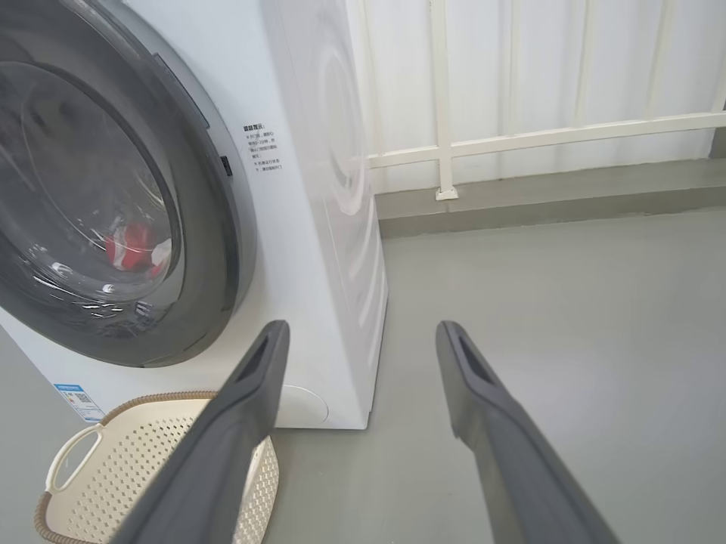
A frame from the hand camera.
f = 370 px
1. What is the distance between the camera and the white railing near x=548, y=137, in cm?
114.1 centimetres
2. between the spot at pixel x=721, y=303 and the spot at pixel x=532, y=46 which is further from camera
the spot at pixel x=532, y=46
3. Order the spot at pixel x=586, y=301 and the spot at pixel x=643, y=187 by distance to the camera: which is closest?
the spot at pixel x=586, y=301
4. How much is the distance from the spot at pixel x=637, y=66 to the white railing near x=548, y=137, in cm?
28.8 centimetres
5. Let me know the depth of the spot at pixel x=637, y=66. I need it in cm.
107.7 centimetres
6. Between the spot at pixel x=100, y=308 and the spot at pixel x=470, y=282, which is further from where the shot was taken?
the spot at pixel x=470, y=282
